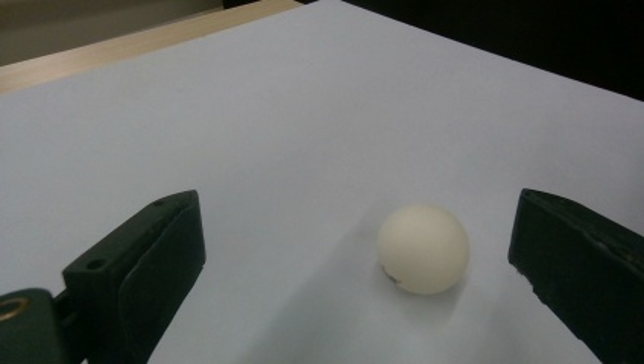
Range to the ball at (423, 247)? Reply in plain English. I'd estimate 133 mm.
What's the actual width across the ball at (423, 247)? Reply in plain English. Around 38 mm, I'd say.
